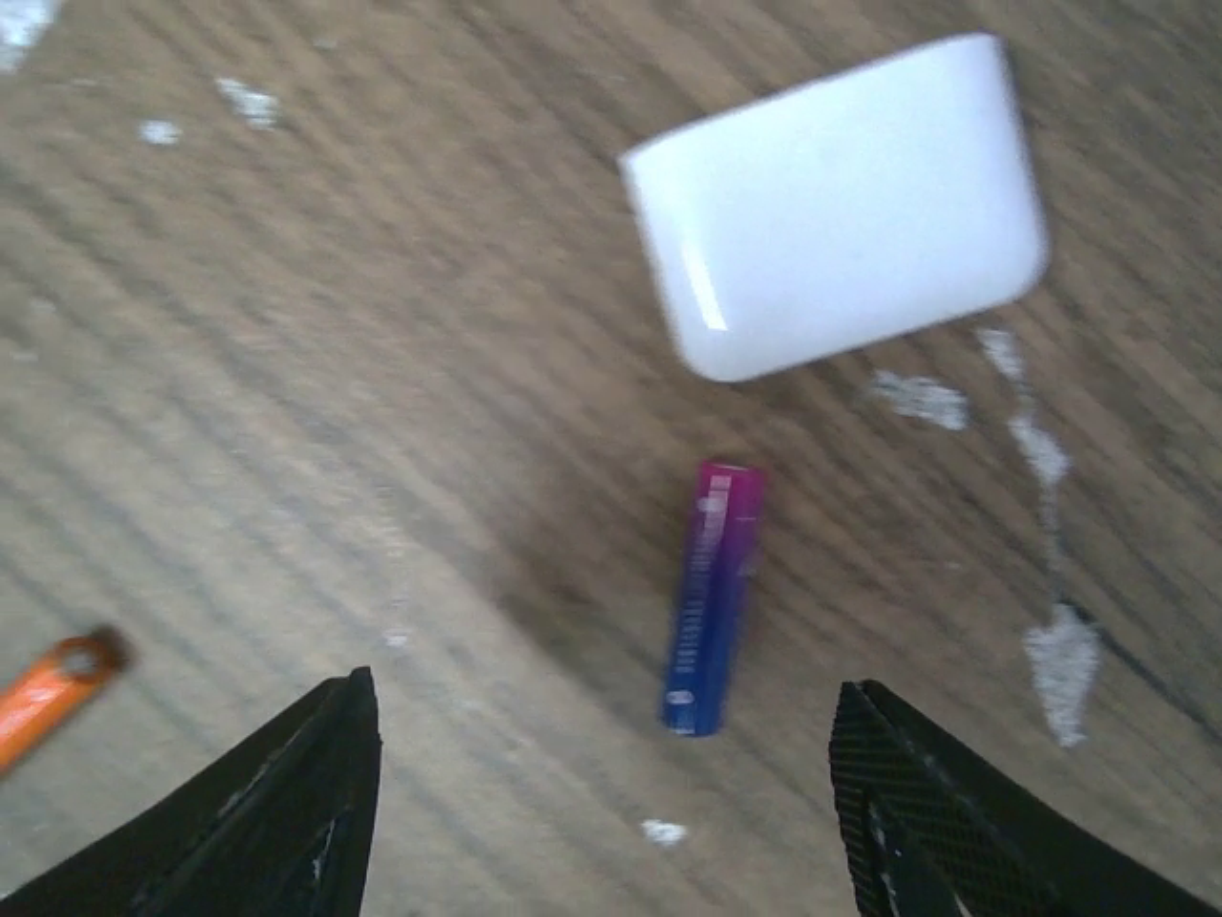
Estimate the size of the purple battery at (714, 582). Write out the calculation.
Actual size ≈ 4.3 cm
Edges: (689, 736), (733, 467)
Size in the image = sqrt((733 - 689)^2 + (736 - 467)^2) = 273 px
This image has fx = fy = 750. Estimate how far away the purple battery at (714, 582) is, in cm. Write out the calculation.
Depth = focal length * actual size / size in the image = 750 * 4.3 / 273 = 11.8 cm
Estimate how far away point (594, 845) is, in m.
0.130
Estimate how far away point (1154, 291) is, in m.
0.111
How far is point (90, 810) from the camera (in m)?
0.139
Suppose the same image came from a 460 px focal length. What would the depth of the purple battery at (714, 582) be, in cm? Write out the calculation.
Depth = focal length * actual size / size in the image = 460 * 4.3 / 273 = 7.2 cm
